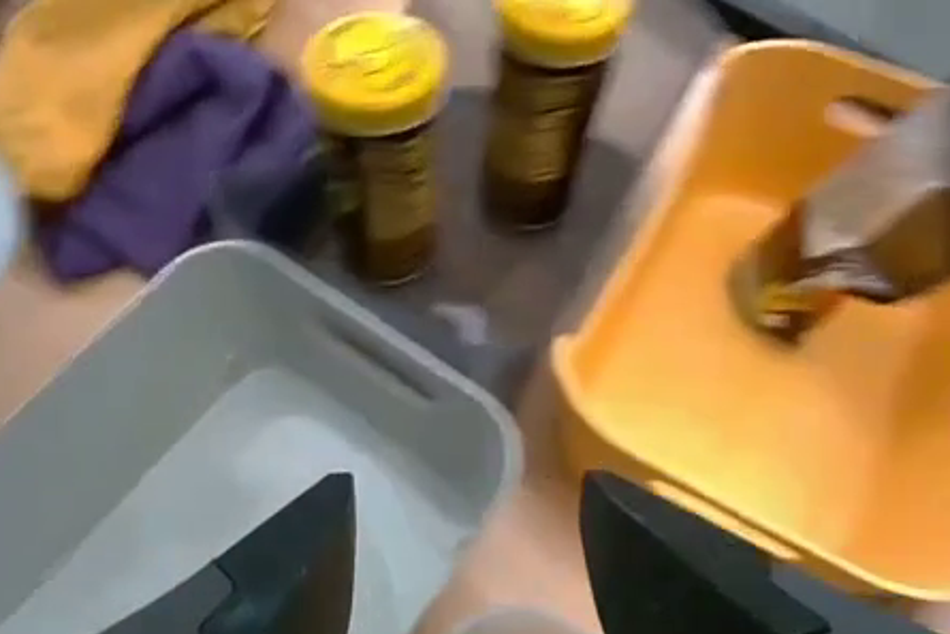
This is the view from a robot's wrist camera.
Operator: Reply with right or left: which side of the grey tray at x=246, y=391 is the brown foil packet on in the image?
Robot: Right
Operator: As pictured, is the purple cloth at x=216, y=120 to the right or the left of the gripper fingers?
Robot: Left
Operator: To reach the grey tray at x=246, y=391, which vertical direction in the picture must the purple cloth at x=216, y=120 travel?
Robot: Down
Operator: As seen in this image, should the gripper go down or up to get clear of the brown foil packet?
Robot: Down
